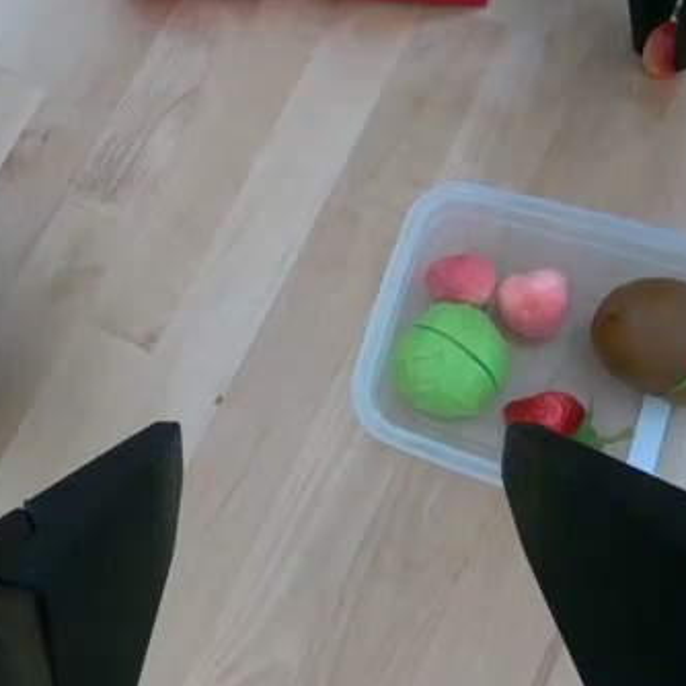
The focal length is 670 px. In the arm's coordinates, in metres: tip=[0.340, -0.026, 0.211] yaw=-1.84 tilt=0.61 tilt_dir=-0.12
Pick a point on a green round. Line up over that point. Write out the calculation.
Green round: pixel (450, 362)
Where the gripper would land: (358, 496)
Offset right in the picture: about 0.042 m
Offset up in the picture: about 0.055 m
Picture right, in the arm's axes = (cos(yaw), sin(yaw)) = (cos(-1.84), sin(-1.84)) = (-0.266, -0.964)
Picture up, in the arm's axes = (-sin(yaw), cos(yaw)) = (0.964, -0.266)
Move = offset right * picture right + offset up * picture up = 0.042 * (-0.266, -0.964) + 0.055 * (0.964, -0.266) = (0.042, -0.055) m
Goal = tip + move = (0.340, -0.026) + (0.042, -0.055) = (0.382, -0.081) m
Distance to move = sqrt(0.042^2 + (-0.055)^2) = 0.069 m
Lined up before the move (within 0.02 m)? 0.069 >= 0.02, so no
